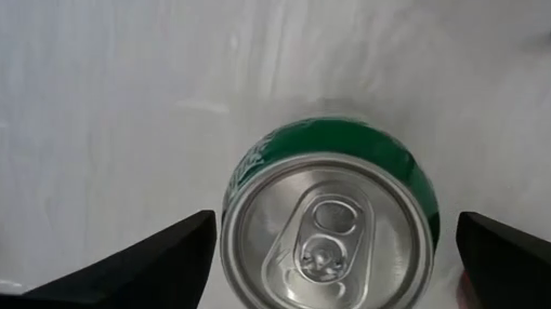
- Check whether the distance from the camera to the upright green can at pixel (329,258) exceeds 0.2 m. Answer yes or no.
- no
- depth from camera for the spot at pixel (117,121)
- It's 0.229 m away.
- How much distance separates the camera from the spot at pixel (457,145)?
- Approximately 0.194 m.
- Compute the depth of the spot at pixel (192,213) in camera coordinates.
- Looks like 0.233 m.
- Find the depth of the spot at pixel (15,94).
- Approximately 0.238 m.
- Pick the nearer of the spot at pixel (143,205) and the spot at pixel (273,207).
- The spot at pixel (273,207) is nearer.
